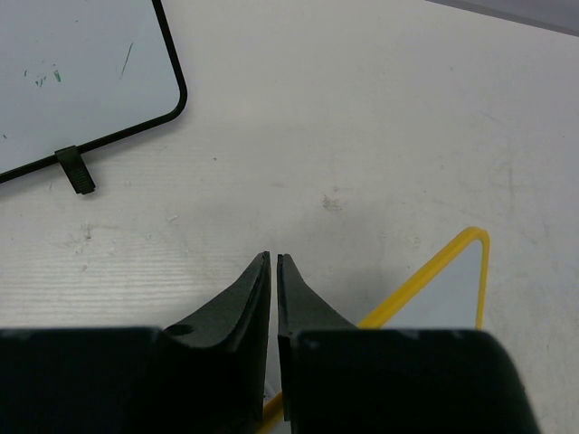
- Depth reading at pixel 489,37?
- 44.7 cm
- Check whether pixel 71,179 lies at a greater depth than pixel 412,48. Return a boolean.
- false
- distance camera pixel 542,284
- 37.6 cm
